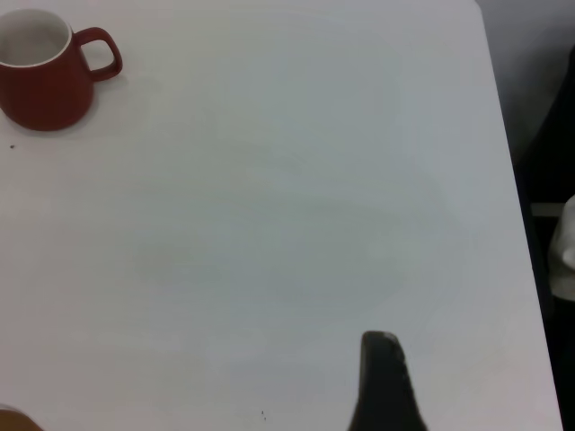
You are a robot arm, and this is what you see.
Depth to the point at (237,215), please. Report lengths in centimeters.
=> The depth is 52.6 cm.
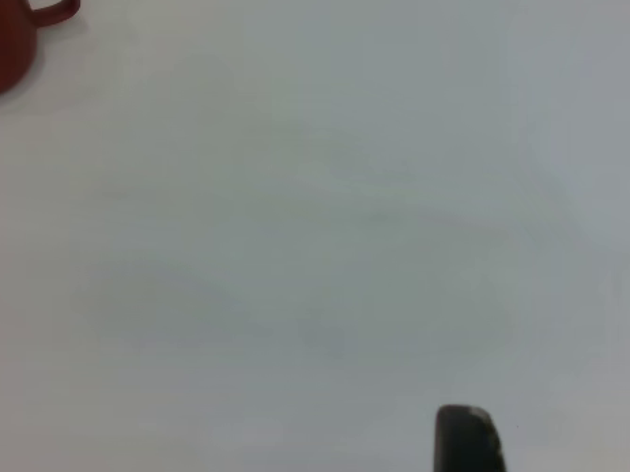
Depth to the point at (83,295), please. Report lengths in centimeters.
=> The depth is 49.6 cm.
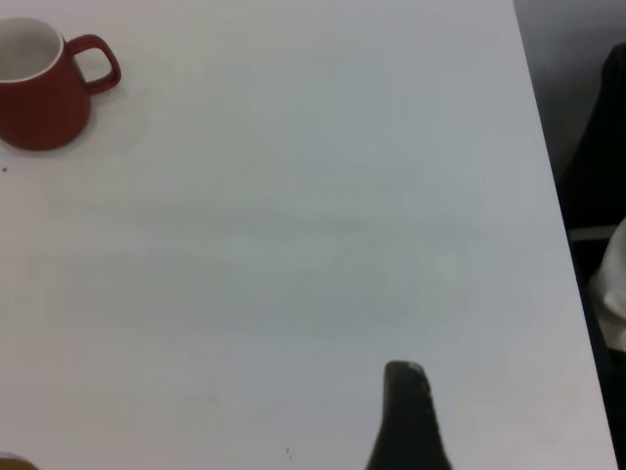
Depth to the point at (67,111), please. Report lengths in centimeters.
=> The depth is 52.2 cm.
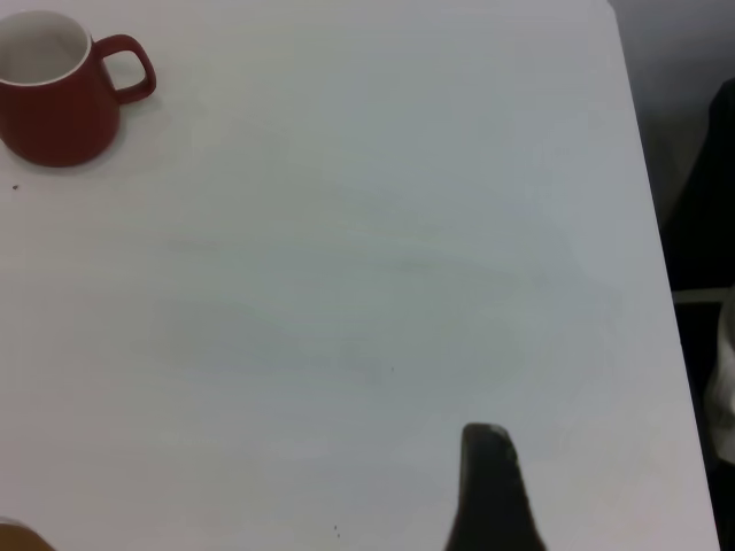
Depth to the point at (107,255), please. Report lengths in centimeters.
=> The depth is 52.0 cm.
